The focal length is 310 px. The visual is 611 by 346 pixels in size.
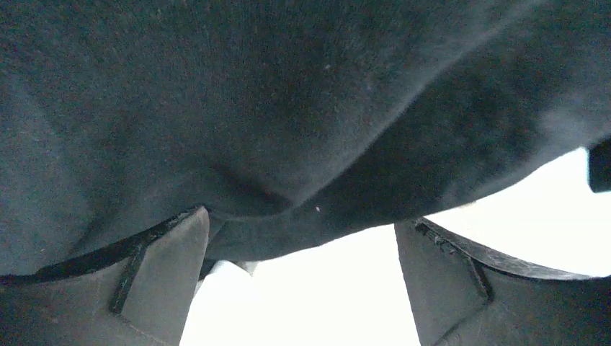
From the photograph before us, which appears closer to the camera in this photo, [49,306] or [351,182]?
[49,306]

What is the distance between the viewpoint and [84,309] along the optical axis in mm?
66

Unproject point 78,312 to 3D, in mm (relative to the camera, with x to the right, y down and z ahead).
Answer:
(-47, 29, 64)

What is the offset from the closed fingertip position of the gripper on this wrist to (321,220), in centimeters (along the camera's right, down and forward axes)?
(1.1, 0.6, 1.6)

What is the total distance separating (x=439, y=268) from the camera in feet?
0.32

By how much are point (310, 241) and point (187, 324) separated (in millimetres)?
110

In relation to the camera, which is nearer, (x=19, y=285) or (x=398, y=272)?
(x=19, y=285)

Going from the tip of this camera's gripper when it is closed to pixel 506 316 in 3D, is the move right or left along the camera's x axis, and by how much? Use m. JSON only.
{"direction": "right", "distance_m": 0.046}

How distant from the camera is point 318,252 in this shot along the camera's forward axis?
241mm

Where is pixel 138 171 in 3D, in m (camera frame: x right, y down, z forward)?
(-0.081, -0.002, 0.151)

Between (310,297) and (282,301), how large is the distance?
21 millimetres

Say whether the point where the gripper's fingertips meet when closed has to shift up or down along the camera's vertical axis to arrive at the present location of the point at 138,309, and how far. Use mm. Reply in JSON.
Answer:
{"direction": "down", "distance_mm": 20}

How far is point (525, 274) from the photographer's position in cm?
6.8

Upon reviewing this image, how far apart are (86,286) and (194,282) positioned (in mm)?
66

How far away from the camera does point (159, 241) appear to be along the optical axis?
3.93 inches

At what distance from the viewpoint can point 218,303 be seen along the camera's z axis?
21.0 cm

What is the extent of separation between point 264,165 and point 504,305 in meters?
0.11

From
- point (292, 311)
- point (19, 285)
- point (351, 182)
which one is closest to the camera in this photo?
point (19, 285)

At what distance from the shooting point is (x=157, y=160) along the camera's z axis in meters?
0.15

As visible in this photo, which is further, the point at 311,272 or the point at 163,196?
the point at 311,272

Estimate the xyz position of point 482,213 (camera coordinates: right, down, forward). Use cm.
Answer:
(14.5, 3.2, 25.4)

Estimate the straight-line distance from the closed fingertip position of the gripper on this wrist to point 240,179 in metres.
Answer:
0.04

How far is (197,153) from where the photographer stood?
150 mm

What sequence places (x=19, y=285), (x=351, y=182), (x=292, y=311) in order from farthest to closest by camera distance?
(x=292, y=311), (x=351, y=182), (x=19, y=285)

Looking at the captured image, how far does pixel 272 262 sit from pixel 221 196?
9.7 centimetres

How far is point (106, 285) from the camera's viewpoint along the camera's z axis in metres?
0.07

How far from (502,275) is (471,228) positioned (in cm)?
20.7
